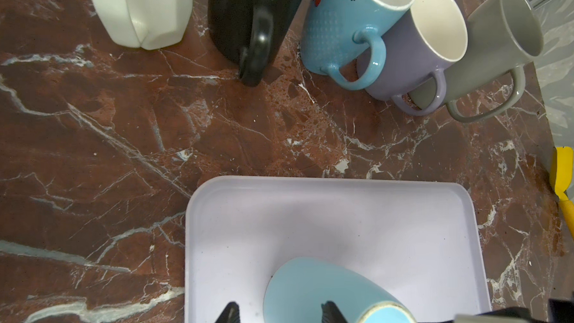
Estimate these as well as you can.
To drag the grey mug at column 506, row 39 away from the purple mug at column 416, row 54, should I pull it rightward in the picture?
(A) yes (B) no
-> A
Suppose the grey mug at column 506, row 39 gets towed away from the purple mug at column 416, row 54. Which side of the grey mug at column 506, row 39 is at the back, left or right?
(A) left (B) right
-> A
